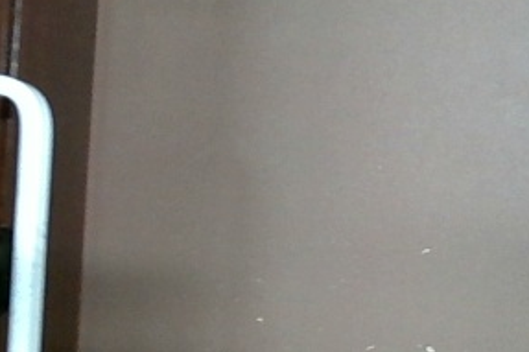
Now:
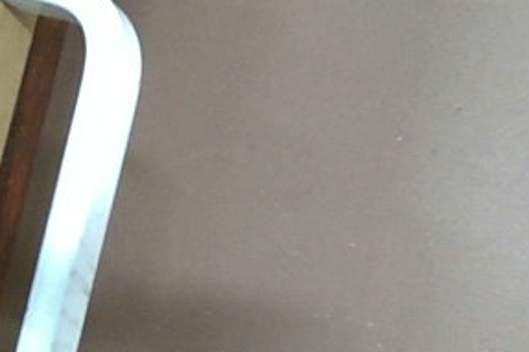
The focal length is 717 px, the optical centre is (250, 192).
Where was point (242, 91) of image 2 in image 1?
[234, 100]
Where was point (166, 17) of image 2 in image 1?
[170, 54]
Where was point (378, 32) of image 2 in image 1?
[322, 48]
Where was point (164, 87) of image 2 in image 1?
[178, 105]
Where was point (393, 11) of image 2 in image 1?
[330, 33]
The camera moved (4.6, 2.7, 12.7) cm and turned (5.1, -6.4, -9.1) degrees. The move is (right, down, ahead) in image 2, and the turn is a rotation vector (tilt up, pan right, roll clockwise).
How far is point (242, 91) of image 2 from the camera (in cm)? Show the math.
In image 1: (234, 100)
Lens distortion: small
Corrected for the turn = (234, 100) rotated by (-5.1, 6.4, 9.1) degrees = (323, 169)
Parallax in x = 323 − 242 = 81 px
Pixels from centre = 323 − 250 = 73 px
Depth = (focal length × move right − pixels from centre × move ahead) ÷ parallax = (717 × 4.6 − 73 × 12.7) ÷ 81 = (3298.2 − 927.1) ÷ 81 = 2371.1 ÷ 81 = 29.3 cm
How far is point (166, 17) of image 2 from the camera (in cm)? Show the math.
In image 1: (170, 54)
Lens distortion: small
Corrected for the turn = (170, 54) rotated by (-5.1, 6.4, 9.1) degrees = (268, 115)
Parallax in x = 268 − 166 = 102 px
Pixels from centre = 268 − 250 = 18 px
Depth = (focal length × move right − pixels from centre × move ahead) ÷ parallax = (717 × 4.6 − 18 × 12.7) ÷ 102 = (3298.2 − 228.6) ÷ 102 = 3069.6 ÷ 102 = 30.1 cm
